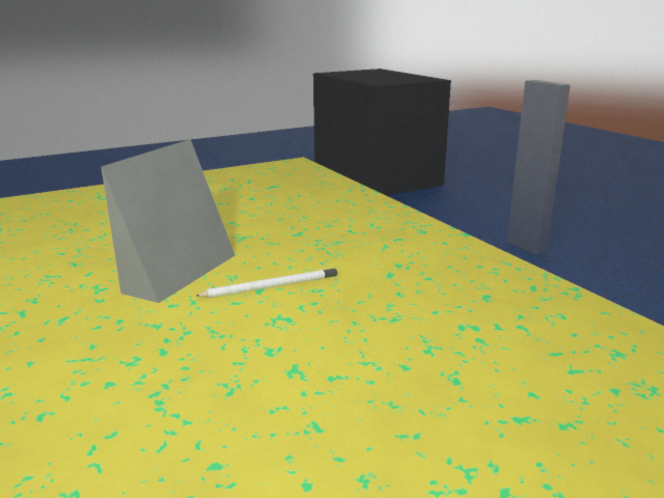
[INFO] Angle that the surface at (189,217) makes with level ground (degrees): 70 degrees
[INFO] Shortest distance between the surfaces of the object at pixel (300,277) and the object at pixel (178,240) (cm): 2.8 cm
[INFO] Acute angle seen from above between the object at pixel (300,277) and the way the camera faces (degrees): 69 degrees
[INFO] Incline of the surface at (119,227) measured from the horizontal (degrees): 89 degrees
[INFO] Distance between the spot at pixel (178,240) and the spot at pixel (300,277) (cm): 13.1 cm
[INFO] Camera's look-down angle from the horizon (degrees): 22 degrees
